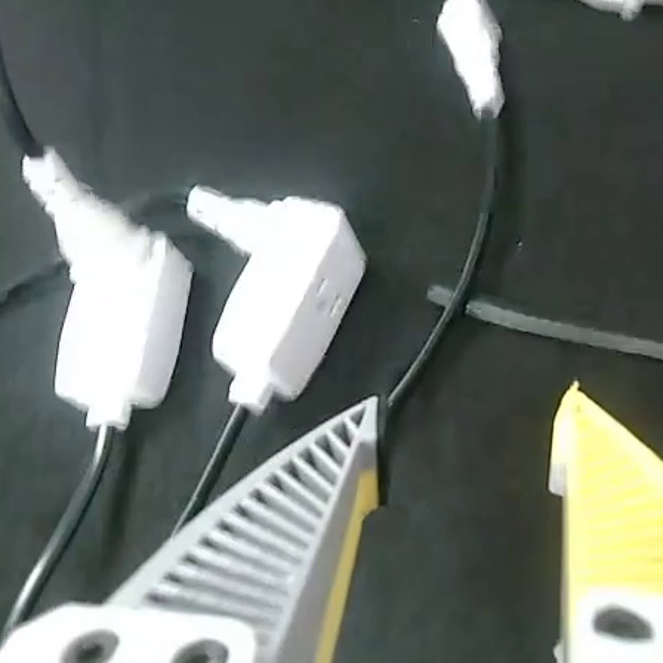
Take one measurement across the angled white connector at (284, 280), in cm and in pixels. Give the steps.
Real size: about 5.7 cm
Edges: (271, 202), (304, 390)
Size in pixels = sqrt((304 - 271)^2 + (390 - 202)^2) = 191 px
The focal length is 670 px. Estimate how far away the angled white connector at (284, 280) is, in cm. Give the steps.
Distance from the camera = focal length * real size / size in pixels = 670 * 5.7 / 191 = 20.0 cm
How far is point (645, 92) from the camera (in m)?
0.225
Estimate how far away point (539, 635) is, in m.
0.157
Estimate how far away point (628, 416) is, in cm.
17.6
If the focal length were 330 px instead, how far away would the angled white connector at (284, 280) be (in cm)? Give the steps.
Distance from the camera = focal length * real size / size in pixels = 330 * 5.7 / 191 = 9.8 cm
